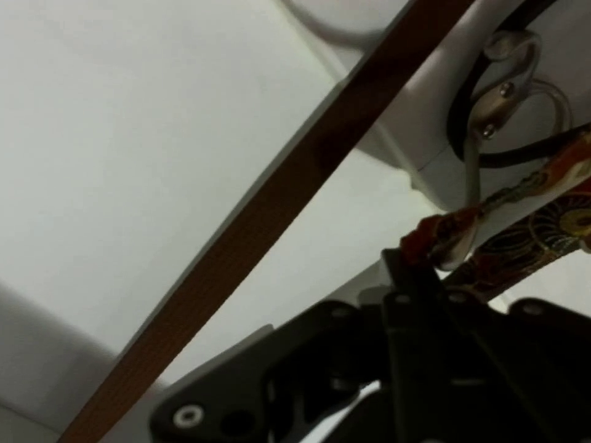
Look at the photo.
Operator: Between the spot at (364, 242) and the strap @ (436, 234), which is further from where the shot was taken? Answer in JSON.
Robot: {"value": "spot at (364, 242)"}
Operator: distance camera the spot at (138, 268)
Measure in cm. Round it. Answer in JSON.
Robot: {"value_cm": 21}
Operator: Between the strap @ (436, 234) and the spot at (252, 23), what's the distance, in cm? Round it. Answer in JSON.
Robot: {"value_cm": 11}
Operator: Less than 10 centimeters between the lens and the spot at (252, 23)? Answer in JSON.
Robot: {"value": false}
